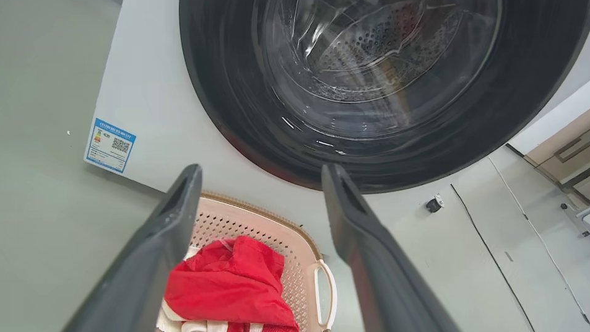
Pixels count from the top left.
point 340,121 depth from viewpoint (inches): 20
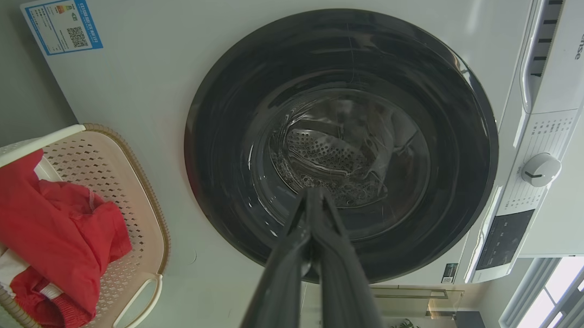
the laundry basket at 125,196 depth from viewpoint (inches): 19
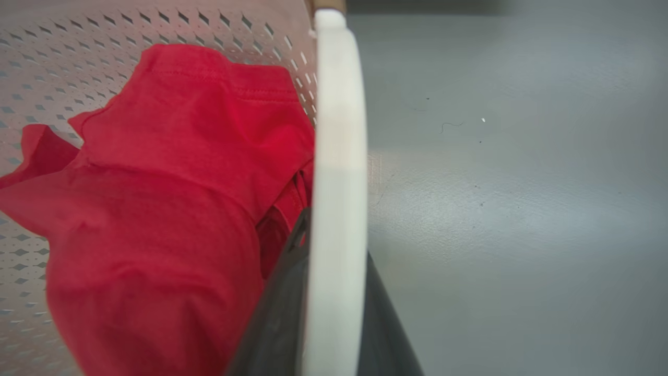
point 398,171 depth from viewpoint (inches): 9
